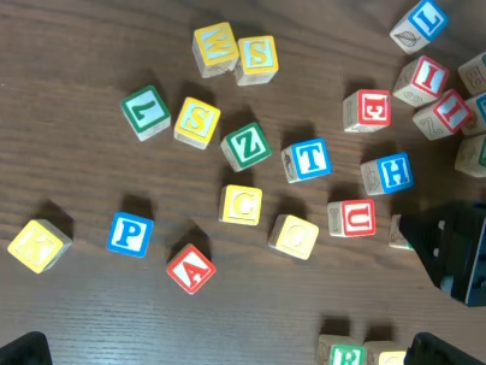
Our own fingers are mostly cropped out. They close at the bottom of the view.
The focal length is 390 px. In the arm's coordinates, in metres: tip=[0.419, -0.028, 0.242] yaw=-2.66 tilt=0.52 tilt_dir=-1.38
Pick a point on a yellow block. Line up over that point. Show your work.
Yellow block: pixel (242, 198)
Where the gripper would land: (178, 270)
Gap right in the picture ≈ 0.050 m
Gap up in the picture ≈ 0.059 m
Picture right, in the arm's axes = (cos(yaw), sin(yaw)) = (cos(-2.66), sin(-2.66)) = (-0.886, -0.463)
Picture up, in the arm's axes = (-sin(yaw), cos(yaw)) = (0.463, -0.886)
Move = gap right × picture right + gap up × picture up = 0.050 × (-0.886, -0.463) + 0.059 × (0.463, -0.886) = (-0.017, -0.075) m
Goal = tip + move = (0.419, -0.028) + (-0.017, -0.075) = (0.402, -0.103) m
Distance to move = √((-0.017)² + (-0.075)²) = 0.077 m
Lined up already (within 0.02 m)? 0.077 ≥ 0.02, so no
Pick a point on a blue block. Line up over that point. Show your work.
Blue block: pixel (130, 229)
Where the gripper would land: (178, 270)
Gap right in the picture ≈ -0.038 m
Gap up in the picture ≈ 0.032 m
Picture right, in the arm's axes = (cos(yaw), sin(yaw)) = (cos(-2.66), sin(-2.66)) = (-0.886, -0.463)
Picture up, in the arm's axes = (-sin(yaw), cos(yaw)) = (0.463, -0.886)
Move = gap right × picture right + gap up × picture up = -0.038 × (-0.886, -0.463) + 0.032 × (0.463, -0.886) = (0.048, -0.011) m
Goal = tip + move = (0.419, -0.028) + (0.048, -0.011) = (0.467, -0.039) m
Distance to move = √(0.048² + (-0.011)²) = 0.049 m
Lined up already (within 0.02 m)? 0.049 ≥ 0.02, so no
